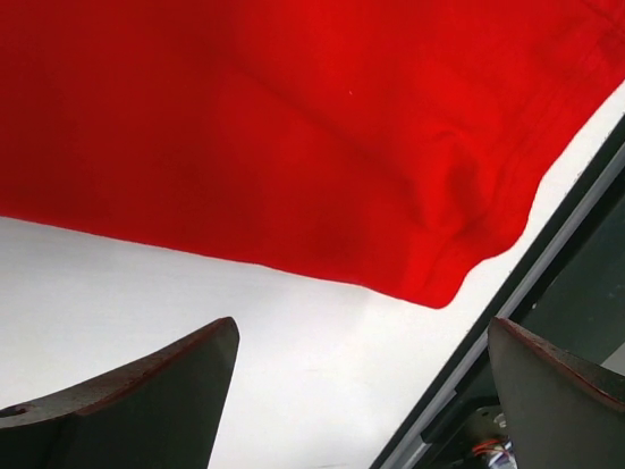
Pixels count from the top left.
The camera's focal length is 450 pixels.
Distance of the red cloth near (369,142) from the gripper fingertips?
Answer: Close to 6.8 cm.
